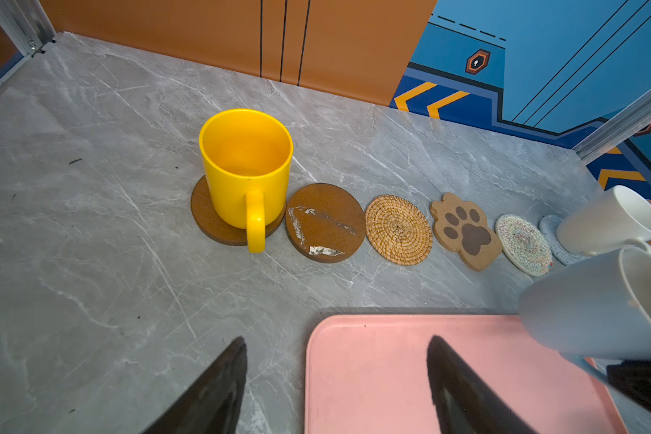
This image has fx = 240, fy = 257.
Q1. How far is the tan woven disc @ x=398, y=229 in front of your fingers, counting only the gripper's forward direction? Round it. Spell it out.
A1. ten inches

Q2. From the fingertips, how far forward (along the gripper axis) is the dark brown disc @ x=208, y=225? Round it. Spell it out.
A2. seven inches

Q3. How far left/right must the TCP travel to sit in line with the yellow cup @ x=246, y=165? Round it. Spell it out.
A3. left by four inches

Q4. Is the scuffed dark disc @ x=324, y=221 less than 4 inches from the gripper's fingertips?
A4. no

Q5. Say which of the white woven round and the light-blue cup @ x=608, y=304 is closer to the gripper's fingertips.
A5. the light-blue cup

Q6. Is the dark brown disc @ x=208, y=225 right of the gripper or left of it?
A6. left

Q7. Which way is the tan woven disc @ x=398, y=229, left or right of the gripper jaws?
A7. right

